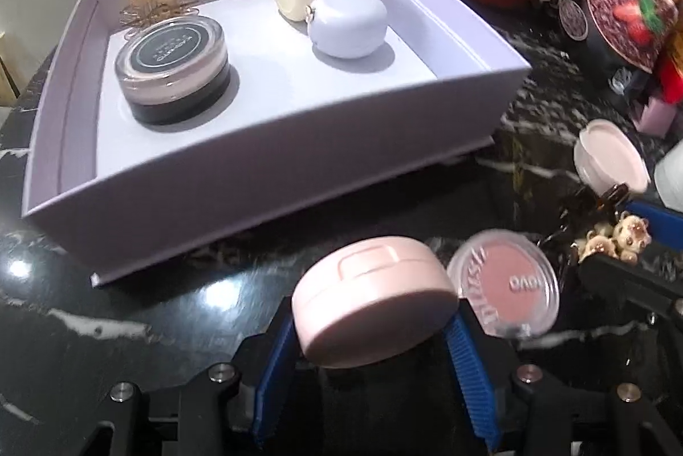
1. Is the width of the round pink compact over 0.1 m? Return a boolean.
false
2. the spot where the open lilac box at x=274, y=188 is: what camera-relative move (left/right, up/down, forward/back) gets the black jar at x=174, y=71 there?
0.059 m to the right, 0.060 m down, 0.008 m back
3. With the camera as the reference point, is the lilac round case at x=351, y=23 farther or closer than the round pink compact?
farther
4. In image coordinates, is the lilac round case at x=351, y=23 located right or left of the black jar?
right
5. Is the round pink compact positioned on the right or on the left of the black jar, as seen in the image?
right
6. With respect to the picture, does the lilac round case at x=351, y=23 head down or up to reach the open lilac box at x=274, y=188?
down
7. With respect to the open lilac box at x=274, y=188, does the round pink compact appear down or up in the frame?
down
